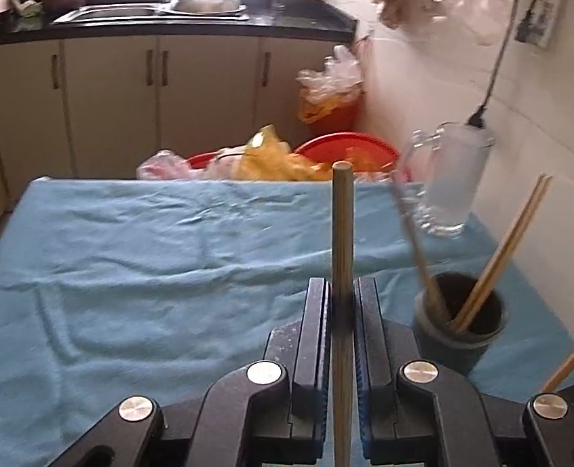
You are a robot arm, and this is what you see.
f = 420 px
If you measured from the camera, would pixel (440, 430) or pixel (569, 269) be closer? Pixel (440, 430) is nearer.
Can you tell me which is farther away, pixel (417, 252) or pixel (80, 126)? The more distant is pixel (80, 126).
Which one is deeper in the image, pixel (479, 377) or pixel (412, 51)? Pixel (412, 51) is the more distant one.
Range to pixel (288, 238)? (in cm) Around 54.6 cm.
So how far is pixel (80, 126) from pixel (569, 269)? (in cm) That's roughly 158.8 cm.
